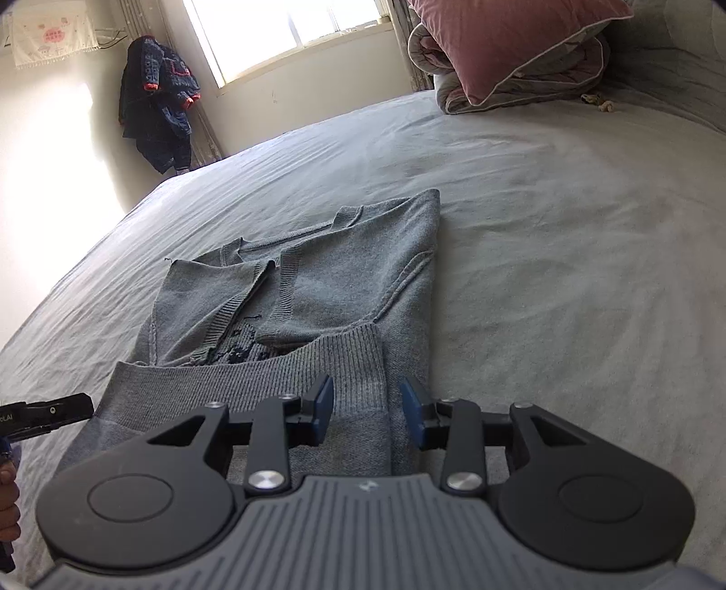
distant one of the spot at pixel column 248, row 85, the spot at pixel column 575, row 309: the spot at pixel column 248, row 85
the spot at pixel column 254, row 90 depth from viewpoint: 2.05 metres
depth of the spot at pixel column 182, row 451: 0.06 metres
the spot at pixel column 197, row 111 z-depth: 2.07 metres
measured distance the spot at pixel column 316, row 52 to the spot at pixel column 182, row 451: 2.55 metres
